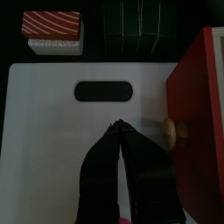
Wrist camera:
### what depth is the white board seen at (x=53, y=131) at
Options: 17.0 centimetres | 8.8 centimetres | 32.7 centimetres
17.0 centimetres

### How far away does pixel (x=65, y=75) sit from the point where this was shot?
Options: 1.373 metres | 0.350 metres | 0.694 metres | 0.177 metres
0.177 metres

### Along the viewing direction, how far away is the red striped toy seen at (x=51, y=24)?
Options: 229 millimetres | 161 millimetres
161 millimetres

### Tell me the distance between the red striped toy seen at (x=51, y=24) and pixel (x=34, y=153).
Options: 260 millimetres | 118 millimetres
118 millimetres

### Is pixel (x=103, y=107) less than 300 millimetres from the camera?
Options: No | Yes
Yes

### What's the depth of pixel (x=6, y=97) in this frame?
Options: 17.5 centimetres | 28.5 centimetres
17.5 centimetres

